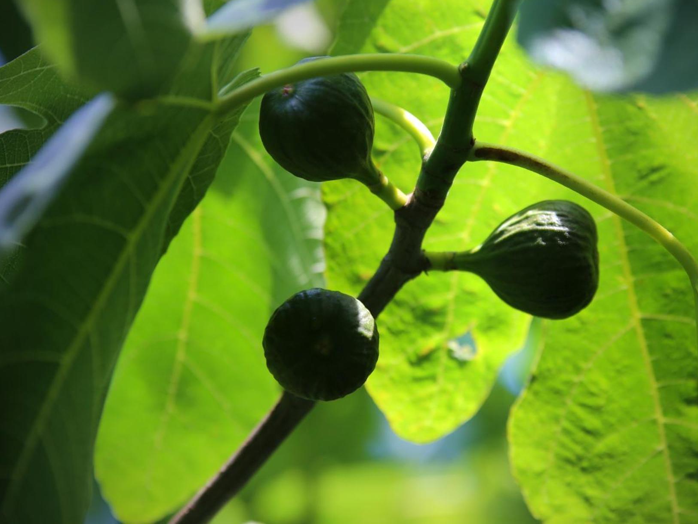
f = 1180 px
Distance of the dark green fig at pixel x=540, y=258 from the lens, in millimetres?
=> Around 361 mm.
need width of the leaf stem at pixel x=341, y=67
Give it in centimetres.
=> Around 0.4 cm.
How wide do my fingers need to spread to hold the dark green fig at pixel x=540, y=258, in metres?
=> Around 0.035 m.
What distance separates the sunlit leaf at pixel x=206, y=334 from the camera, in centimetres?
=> Around 46.9 cm.
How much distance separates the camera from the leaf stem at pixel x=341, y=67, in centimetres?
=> Around 32.8 cm.
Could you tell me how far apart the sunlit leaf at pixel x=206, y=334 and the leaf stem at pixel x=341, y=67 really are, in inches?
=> Around 6.9 in.
